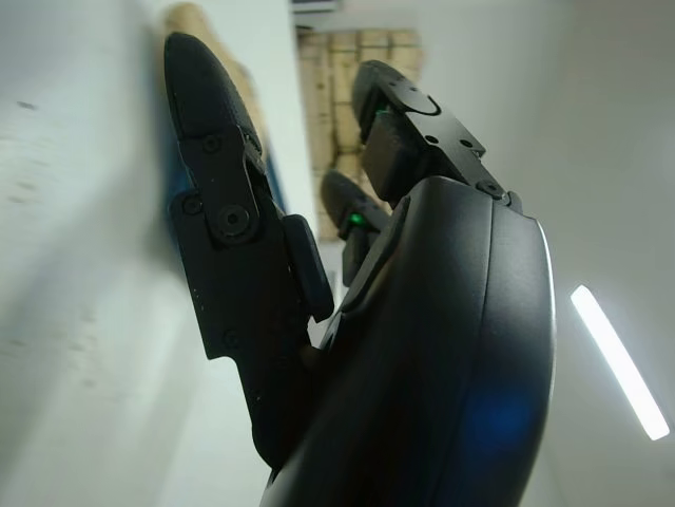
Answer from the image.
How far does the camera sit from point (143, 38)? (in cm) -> 14.6 centimeters or so.
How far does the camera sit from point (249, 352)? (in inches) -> Point (249, 352) sits about 2.8 inches away.
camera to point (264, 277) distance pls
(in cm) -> Close to 7.4 centimeters.
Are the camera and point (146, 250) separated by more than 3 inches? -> Yes.
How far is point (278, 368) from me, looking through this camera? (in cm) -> The depth is 7.1 centimeters.
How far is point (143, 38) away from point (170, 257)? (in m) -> Somewhere around 0.104 meters.
